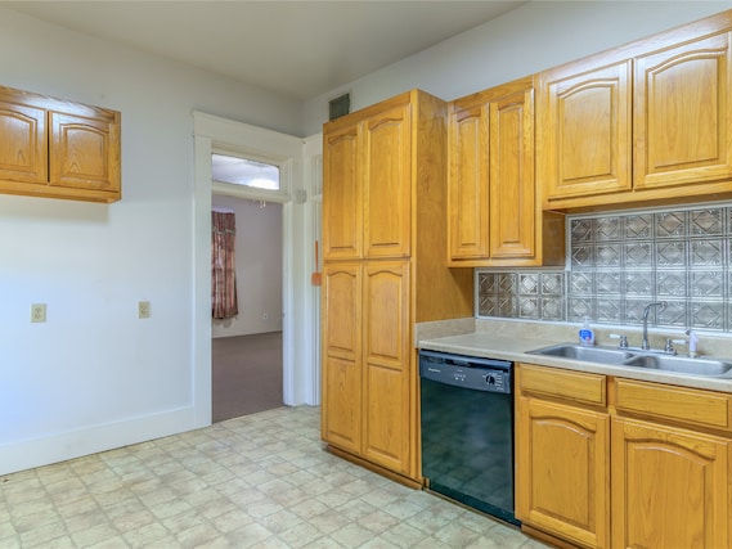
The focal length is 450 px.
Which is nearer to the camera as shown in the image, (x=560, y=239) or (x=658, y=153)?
(x=658, y=153)

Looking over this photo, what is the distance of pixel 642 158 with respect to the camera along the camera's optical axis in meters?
2.08

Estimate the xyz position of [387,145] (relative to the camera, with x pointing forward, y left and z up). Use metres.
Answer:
(2.88, -0.14, 0.83)

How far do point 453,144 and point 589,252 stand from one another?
1.07 m

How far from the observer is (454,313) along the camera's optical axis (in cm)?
299

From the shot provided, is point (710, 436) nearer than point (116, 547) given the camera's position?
Yes

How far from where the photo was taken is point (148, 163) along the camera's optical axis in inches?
143

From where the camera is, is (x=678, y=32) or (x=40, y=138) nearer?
(x=678, y=32)

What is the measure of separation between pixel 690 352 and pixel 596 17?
1.98m

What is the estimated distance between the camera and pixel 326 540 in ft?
7.27

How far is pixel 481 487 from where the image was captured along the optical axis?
2396mm

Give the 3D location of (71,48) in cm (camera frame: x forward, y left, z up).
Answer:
(329, 211, 163)

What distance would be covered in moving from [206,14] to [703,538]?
3.91m

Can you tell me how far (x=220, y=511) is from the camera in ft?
8.29

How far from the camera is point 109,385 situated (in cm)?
345

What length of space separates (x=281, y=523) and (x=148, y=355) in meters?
1.92

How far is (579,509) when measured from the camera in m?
2.02

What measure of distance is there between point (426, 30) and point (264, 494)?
3324 mm

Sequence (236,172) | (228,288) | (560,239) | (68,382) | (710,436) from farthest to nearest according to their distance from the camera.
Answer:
(228,288) > (236,172) > (68,382) > (560,239) > (710,436)

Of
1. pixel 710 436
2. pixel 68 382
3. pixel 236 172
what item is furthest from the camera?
pixel 236 172

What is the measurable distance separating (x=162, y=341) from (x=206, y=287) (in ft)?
1.83

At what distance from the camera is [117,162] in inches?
127

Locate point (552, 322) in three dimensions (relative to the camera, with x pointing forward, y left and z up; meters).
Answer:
(2.75, -1.16, -0.29)
